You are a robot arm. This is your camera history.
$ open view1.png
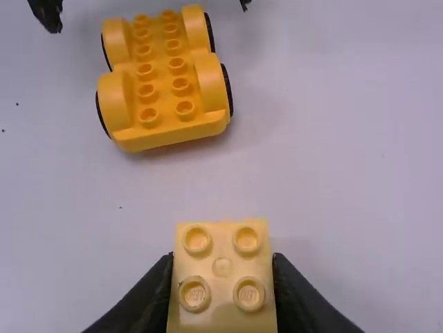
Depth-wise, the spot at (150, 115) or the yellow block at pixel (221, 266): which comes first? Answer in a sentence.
Of the spot at (150, 115) and the yellow block at pixel (221, 266), the lower depth value goes to the yellow block at pixel (221, 266).
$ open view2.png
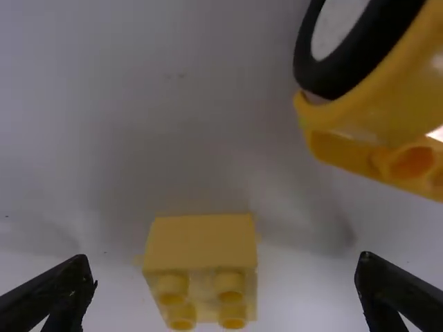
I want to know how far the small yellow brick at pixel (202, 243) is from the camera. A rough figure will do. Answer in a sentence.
The small yellow brick at pixel (202, 243) lies at roughly 79 millimeters from the camera.
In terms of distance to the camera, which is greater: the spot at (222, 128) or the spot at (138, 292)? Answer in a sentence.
Of the spot at (222, 128) and the spot at (138, 292), the one with the larger depth is the spot at (138, 292).
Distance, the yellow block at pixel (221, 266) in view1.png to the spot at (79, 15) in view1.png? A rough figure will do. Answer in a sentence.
A string stretched from the yellow block at pixel (221, 266) in view1.png to the spot at (79, 15) in view1.png would measure 231 millimeters.
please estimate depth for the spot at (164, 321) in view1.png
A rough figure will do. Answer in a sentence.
The spot at (164, 321) in view1.png sits 79 millimeters from the camera.
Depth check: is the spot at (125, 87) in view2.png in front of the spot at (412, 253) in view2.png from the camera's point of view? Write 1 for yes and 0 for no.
1
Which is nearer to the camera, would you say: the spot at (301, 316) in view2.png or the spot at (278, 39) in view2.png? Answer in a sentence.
Between the spot at (301, 316) in view2.png and the spot at (278, 39) in view2.png, the one closer to the camera is the spot at (278, 39) in view2.png.
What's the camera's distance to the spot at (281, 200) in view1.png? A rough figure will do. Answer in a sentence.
From where the picture was taken, the spot at (281, 200) in view1.png is about 118 millimeters away.
